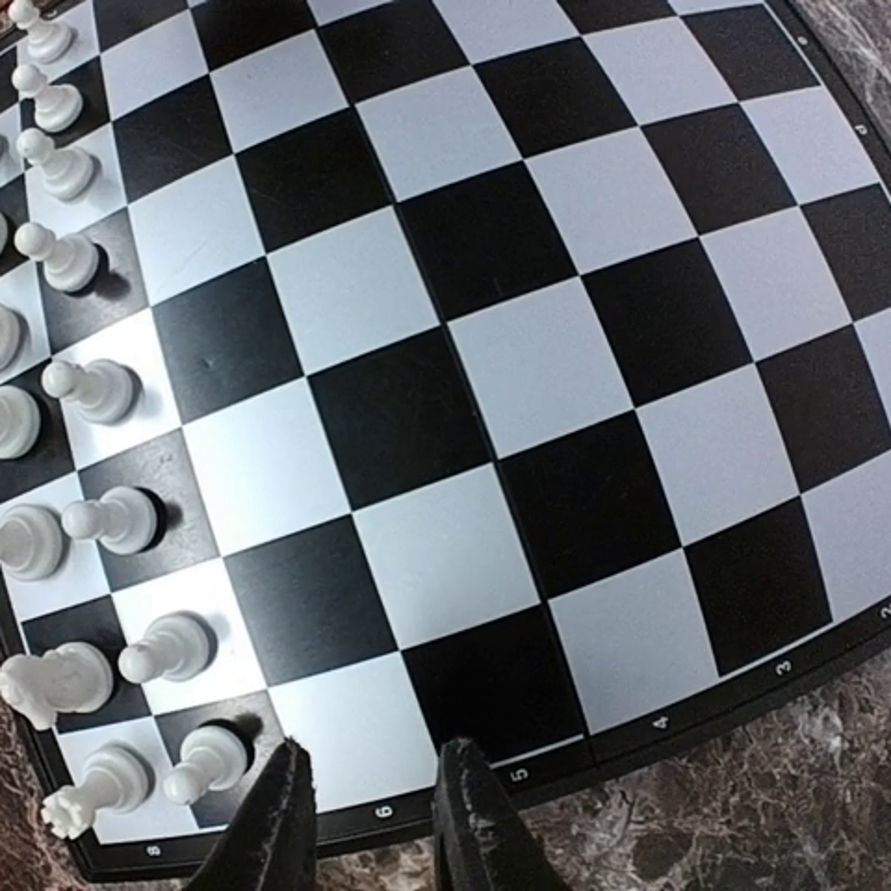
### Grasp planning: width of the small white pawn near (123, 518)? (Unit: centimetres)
1.4 centimetres.

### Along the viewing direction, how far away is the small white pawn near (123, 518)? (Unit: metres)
0.133 metres.

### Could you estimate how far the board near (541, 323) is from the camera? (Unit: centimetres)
13.2 centimetres.

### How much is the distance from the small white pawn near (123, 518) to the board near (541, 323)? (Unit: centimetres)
10.1 centimetres.

